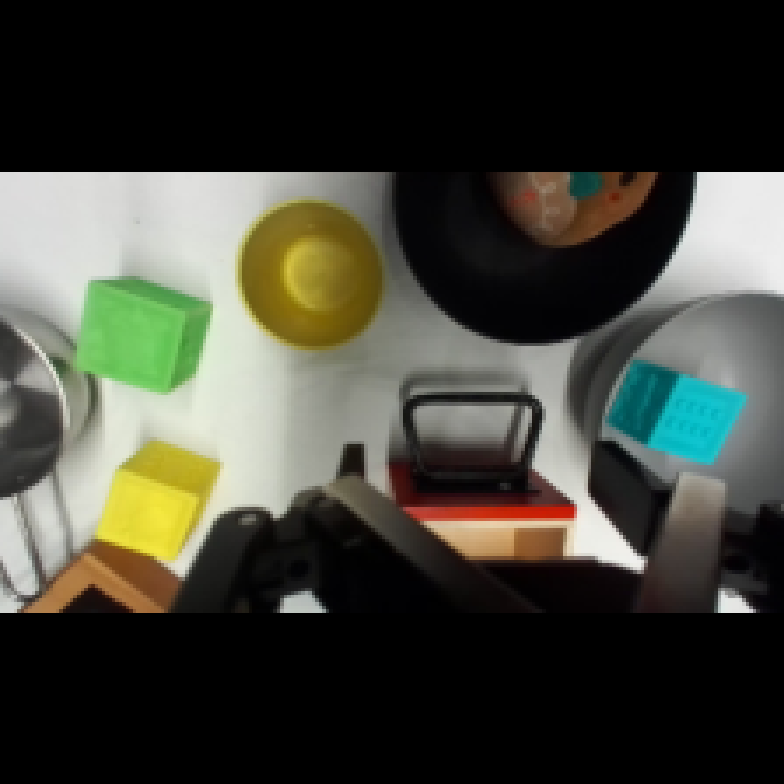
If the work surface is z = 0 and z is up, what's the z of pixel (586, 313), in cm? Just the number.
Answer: 5.3
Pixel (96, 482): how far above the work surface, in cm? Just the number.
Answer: 0.0
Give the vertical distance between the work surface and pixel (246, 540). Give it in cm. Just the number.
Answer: 24.2
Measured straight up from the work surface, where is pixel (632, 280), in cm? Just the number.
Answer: 5.5
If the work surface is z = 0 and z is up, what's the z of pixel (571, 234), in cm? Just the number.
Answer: 4.2
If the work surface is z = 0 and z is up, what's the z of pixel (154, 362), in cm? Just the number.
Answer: 5.1
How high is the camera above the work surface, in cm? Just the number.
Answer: 32.7
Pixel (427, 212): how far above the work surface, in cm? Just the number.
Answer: 1.6
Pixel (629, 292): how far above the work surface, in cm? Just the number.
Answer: 6.0
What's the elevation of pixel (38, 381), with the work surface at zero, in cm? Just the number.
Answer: 0.0
